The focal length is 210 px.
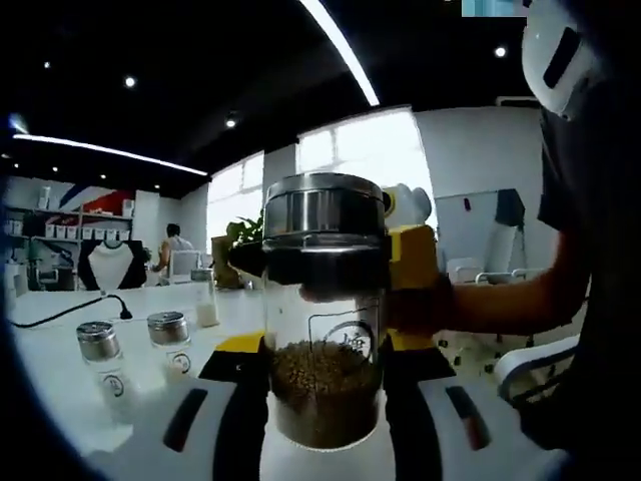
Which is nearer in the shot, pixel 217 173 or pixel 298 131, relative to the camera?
pixel 298 131

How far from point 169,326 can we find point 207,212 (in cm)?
440.8

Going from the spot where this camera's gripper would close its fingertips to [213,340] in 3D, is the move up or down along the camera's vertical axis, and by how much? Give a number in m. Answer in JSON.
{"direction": "down", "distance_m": 0.125}

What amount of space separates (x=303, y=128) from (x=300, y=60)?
1.166 metres

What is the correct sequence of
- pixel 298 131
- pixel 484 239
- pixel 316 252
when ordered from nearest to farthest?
pixel 316 252
pixel 484 239
pixel 298 131

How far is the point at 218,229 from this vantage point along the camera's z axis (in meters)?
3.650

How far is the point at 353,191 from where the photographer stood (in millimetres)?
77

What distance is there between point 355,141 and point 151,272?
311.1 centimetres

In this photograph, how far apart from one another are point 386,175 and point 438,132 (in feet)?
2.775

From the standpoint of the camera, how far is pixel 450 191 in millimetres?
1894

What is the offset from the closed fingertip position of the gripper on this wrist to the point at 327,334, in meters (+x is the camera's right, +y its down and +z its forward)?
(0.002, -0.016, -0.053)

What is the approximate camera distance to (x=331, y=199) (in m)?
0.074

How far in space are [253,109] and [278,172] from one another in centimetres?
103.8

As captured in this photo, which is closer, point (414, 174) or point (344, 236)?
point (344, 236)

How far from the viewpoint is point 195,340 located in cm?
28.7

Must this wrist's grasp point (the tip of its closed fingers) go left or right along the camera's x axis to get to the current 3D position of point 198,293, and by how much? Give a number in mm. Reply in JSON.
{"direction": "left", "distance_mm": 261}

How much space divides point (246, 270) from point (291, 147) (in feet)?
10.278

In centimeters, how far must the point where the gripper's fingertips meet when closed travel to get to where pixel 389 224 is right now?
9.9

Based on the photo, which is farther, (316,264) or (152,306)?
(152,306)

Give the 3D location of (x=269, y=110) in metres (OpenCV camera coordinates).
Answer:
(-0.807, -1.802, 2.464)

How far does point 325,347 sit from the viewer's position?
7.1cm

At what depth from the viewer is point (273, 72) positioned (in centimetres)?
177.0

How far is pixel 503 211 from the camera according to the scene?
5.036 ft

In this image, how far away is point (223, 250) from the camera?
2.978ft

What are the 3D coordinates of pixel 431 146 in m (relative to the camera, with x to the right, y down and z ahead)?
(1.164, -1.047, 2.000)

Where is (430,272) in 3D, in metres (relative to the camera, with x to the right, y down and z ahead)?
(0.042, 0.013, 0.079)

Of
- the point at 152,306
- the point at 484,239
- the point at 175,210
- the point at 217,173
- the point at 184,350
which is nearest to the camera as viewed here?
the point at 184,350
